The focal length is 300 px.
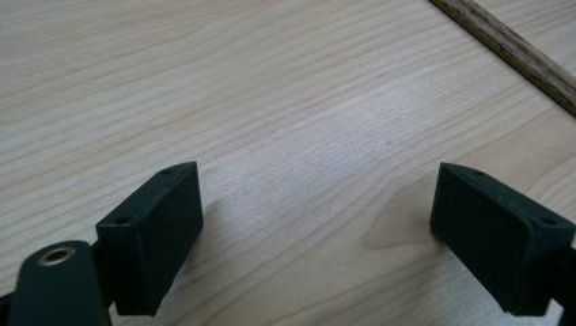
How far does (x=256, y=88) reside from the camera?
132mm

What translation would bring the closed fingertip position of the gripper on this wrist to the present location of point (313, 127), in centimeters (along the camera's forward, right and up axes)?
(0.9, 0.1, 2.2)

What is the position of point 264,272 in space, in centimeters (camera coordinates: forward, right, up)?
(9.6, -0.8, -3.5)

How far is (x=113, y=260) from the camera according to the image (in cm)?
6.3

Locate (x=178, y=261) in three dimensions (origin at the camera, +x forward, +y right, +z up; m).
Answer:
(0.078, -0.029, -0.026)

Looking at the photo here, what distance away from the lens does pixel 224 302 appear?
9.1cm

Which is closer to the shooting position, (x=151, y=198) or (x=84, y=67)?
(x=151, y=198)

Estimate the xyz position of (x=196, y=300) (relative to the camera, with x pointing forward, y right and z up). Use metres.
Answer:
(0.092, -0.029, -0.043)

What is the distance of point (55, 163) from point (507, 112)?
188 mm

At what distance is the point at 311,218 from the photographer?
105 mm

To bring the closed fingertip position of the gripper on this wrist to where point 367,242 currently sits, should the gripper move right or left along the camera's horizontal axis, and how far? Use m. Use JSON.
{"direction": "right", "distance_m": 0.017}

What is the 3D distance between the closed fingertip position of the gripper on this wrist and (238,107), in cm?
4.6

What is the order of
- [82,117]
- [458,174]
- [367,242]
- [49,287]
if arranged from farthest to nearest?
[82,117]
[367,242]
[458,174]
[49,287]

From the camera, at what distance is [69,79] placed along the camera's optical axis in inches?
5.25

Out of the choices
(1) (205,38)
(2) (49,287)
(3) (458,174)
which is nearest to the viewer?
(2) (49,287)

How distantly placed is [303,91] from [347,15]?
0.190ft

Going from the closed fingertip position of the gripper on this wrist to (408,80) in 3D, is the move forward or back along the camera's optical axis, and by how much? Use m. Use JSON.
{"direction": "forward", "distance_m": 0.021}

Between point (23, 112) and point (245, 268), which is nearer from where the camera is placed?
point (245, 268)

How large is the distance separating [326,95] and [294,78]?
0.69 inches

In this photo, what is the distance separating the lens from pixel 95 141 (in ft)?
0.39

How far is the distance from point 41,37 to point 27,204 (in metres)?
0.09

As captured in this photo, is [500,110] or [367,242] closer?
[367,242]

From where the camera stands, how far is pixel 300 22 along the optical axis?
153 millimetres

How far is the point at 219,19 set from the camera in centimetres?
15.3

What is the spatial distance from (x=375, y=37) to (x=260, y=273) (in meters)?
0.12

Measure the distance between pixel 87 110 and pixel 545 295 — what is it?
16.2 centimetres

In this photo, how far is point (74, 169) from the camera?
113 millimetres
